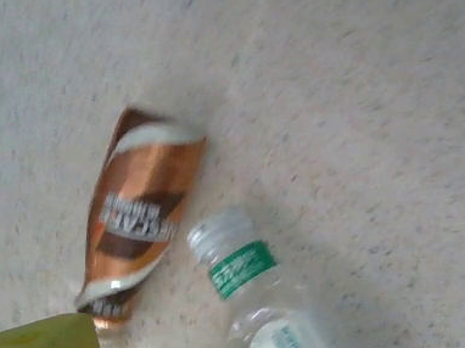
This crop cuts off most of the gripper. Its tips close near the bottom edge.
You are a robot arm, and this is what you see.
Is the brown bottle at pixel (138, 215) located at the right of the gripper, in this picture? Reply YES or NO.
NO
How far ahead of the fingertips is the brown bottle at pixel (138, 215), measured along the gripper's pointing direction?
6.7 inches
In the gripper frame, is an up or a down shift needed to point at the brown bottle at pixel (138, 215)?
down
